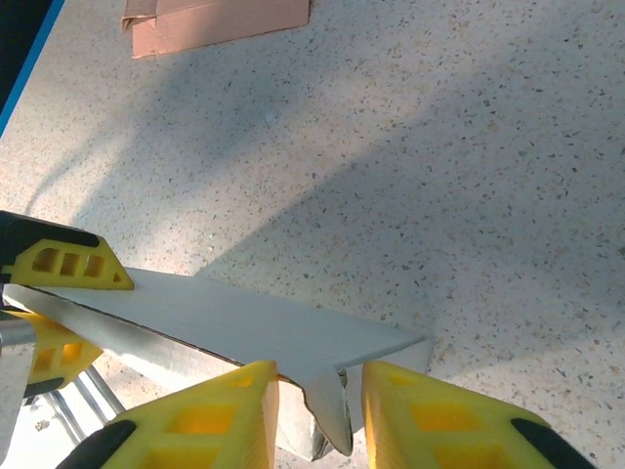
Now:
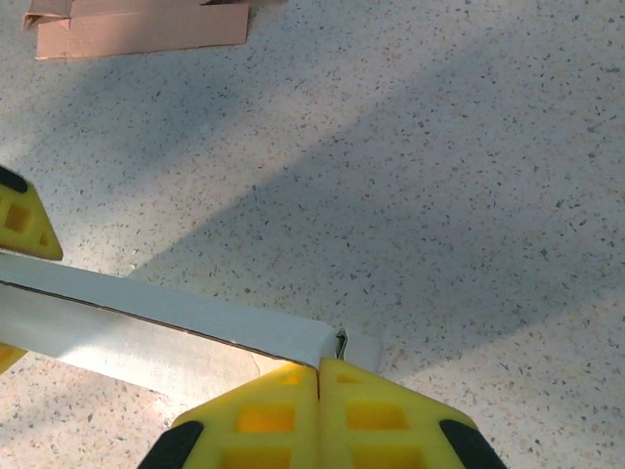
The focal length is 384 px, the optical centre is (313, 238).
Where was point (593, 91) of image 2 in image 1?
out of view
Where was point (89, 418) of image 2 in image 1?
hidden
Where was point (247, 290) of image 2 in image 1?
[306, 275]
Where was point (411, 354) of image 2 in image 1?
[460, 349]
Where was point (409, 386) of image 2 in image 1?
[457, 382]
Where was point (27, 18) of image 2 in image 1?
[124, 21]
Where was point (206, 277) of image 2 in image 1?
[270, 261]
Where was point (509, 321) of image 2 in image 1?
[571, 325]
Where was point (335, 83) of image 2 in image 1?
[395, 61]
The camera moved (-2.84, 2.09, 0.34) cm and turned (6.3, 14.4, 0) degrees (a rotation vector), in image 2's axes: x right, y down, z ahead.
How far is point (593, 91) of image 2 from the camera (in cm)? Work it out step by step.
Same point in image 1: out of view, so can't triangulate
Depth by eye ≈ 23.7 cm
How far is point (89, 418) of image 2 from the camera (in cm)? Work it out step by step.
Same point in image 1: hidden, so can't triangulate
Depth by eye ≈ 25.5 cm
